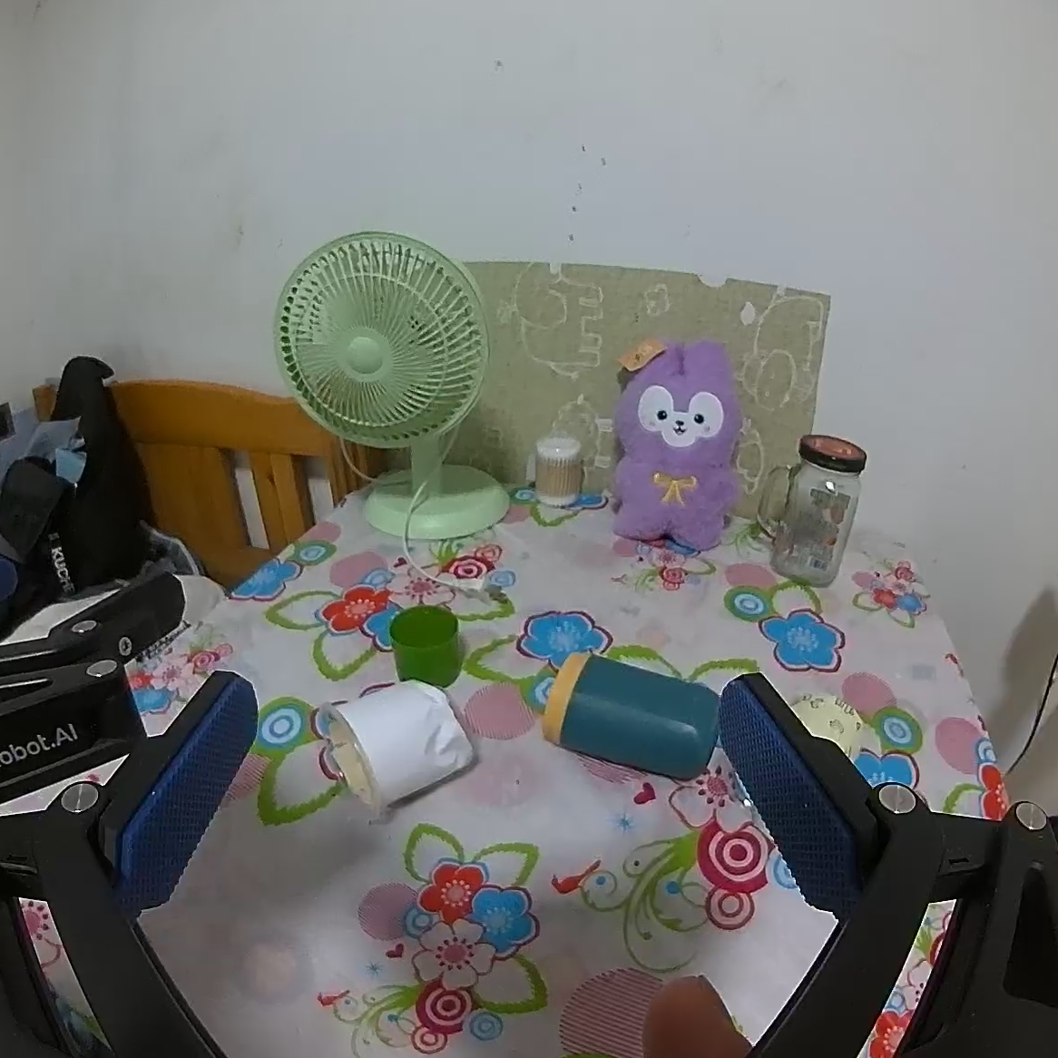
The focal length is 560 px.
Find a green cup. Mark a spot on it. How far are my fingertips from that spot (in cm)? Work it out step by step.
Where the fingertips would meet: pixel (491, 673), depth ≈ 12.9 cm
Green cup: pixel (423, 632), depth ≈ 42.4 cm
Forward = object depth - fingertip depth = 42.4 - 12.9 = 29.5 cm
Right of the fingertips ≈ -5.1 cm
Down from the fingertips ≈ 5.1 cm
Distance = sqrt(forward^2 + right^2 + down^2) = sqrt(29.5^2 + (-5.1)^2 + 5.1^2) = 30.4 cm
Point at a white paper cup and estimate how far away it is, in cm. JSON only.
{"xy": [397, 739], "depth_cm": 29.4}
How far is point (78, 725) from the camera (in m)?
0.09
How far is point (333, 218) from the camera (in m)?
0.66
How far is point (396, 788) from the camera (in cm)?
28.7
